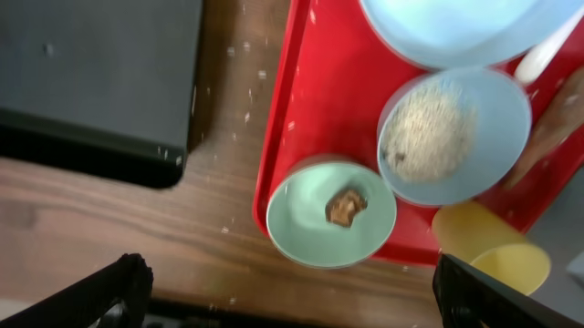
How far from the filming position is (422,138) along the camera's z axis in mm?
270

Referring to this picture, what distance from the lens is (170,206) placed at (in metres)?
0.329

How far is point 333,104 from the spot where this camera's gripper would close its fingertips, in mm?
199

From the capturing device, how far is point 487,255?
9.89 inches

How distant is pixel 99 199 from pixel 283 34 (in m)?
0.265

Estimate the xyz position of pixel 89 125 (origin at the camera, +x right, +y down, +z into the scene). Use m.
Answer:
(-0.194, -0.038, 0.282)

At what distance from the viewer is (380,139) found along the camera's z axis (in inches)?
9.82

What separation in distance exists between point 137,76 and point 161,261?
22.9 cm

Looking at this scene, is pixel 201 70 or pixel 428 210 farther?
pixel 428 210

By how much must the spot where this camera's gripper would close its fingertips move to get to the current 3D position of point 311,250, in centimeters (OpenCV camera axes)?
(2.2, 5.7, 21.9)

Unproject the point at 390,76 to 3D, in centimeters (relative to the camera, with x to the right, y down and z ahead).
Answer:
(8.5, -7.7, 25.7)

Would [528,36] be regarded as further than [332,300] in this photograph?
No

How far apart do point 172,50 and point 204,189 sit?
141mm

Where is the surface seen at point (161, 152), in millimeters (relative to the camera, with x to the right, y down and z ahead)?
(-130, -12, 295)

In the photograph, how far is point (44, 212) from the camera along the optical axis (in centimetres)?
33.5

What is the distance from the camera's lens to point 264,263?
0.367m

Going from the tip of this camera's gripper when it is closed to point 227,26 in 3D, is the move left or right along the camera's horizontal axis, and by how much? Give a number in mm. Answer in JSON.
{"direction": "left", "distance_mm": 52}

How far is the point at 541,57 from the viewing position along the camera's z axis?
0.239m

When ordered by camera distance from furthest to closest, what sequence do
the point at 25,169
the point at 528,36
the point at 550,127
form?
the point at 25,169
the point at 550,127
the point at 528,36

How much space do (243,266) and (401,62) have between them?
11.43 inches

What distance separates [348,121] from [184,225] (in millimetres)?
218

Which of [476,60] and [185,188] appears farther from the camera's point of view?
[185,188]

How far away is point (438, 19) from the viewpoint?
232 mm

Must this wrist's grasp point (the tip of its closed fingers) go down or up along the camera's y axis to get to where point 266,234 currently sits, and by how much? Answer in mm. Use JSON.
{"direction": "down", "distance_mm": 48}

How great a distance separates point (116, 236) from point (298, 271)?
22.4 centimetres

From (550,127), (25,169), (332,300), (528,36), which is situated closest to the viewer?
(528,36)

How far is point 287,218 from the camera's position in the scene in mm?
311
